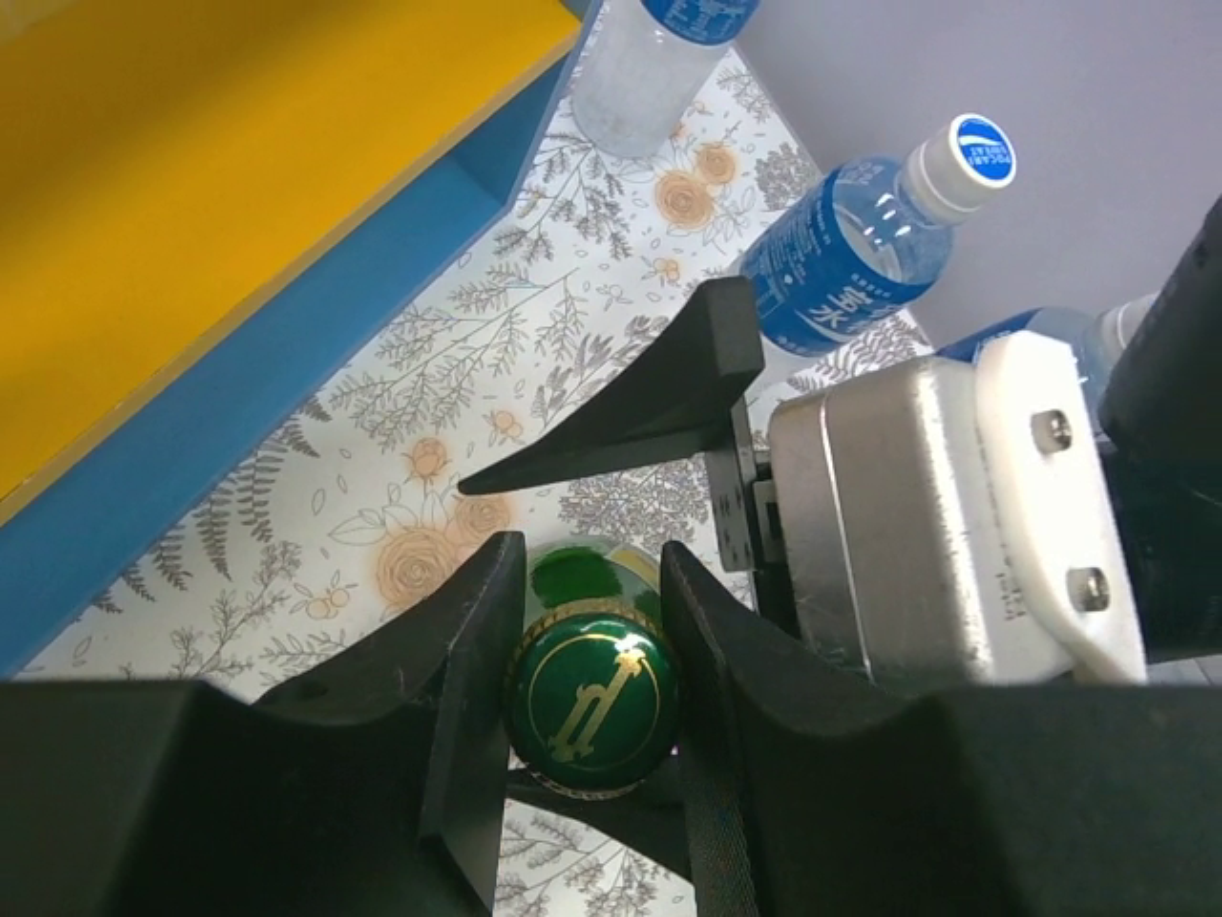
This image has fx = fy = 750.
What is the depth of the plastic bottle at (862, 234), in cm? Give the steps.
Actual span: about 5.9 cm
Edges: (827, 177), (906, 303)
Span in pixels = sqrt((906 - 827)^2 + (303 - 177)^2) = 149 px
Distance = focal length * actual span / span in pixels = 750 * 5.9 / 149 = 29.7 cm
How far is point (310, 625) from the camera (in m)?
0.34
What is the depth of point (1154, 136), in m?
0.39
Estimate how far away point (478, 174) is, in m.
0.40
